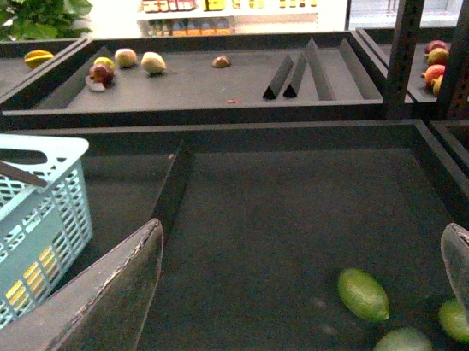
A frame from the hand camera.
In reality, the green fruit at (362,294) is six centimetres wide.
Measured in 3D, the distance from the basket at (44,221) to the green fruit at (362,294) is forty-six centimetres.
